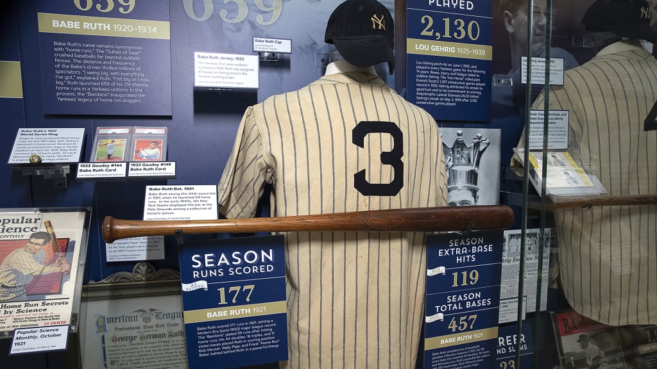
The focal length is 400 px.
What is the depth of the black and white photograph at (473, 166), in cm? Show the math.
Edge pixels: (469, 128), (469, 205)
Actual span ≈ 30.4 cm
Span in pixels = 205 − 128 = 77 px
Depth = focal length × actual span ÷ span in pixels = 400 × 30.4 ÷ 77 = 157.9 cm
